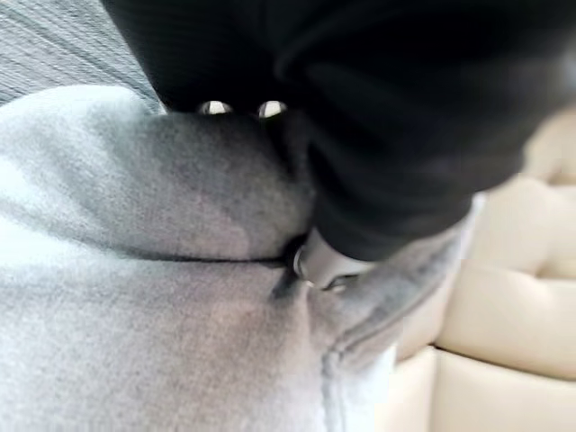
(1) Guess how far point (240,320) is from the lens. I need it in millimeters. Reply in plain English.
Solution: Estimated at 95 mm.
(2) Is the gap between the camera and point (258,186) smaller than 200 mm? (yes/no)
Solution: Yes.
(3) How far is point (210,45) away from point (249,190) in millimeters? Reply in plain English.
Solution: 39 mm or so.
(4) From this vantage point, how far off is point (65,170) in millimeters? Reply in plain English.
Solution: That's 79 mm.
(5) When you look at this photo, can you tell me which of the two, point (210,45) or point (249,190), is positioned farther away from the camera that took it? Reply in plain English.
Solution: It would be point (249,190).
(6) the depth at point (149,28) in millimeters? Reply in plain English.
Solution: About 65 mm.
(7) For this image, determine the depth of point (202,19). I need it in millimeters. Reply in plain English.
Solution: That's 61 mm.
